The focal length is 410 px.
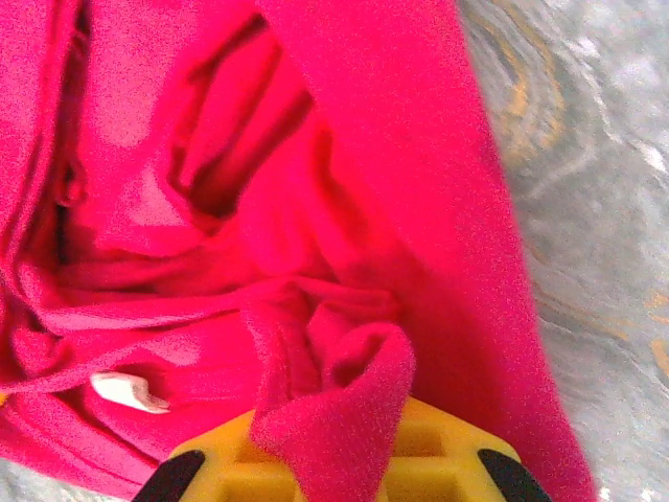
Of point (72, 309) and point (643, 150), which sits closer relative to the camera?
point (643, 150)

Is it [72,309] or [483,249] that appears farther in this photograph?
[72,309]

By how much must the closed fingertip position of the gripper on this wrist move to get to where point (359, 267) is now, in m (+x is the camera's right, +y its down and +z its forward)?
(0.005, -0.031, 0.019)

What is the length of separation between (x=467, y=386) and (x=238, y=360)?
6.4cm

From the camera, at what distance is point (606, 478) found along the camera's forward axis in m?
0.114

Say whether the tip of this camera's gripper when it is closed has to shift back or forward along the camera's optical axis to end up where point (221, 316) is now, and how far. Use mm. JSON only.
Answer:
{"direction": "forward", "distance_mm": 28}

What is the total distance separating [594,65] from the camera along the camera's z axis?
10.7cm

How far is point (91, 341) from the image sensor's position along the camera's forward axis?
135 millimetres

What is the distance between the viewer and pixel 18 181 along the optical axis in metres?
0.139

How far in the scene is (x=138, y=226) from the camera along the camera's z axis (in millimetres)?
129

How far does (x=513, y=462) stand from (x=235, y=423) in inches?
1.82

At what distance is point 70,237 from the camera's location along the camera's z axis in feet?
0.482

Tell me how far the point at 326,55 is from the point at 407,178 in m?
0.041

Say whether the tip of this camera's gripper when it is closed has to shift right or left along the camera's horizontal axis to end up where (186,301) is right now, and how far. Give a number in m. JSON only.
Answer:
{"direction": "left", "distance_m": 0.047}

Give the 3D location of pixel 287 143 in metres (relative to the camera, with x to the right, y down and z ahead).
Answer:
(-0.014, -0.032, 0.122)

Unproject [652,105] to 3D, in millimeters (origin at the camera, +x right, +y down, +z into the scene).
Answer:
(81, -37, 103)

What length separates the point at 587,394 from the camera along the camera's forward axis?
11.4 centimetres

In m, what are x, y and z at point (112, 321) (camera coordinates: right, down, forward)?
(-0.070, 0.022, 0.127)

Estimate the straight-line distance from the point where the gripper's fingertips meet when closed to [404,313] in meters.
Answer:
0.031

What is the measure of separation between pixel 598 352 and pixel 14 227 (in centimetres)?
19.0

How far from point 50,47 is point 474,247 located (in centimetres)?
15.6

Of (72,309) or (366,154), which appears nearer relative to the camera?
(366,154)

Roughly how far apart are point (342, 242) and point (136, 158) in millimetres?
74

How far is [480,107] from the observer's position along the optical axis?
11.0cm

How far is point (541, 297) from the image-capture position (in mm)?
116
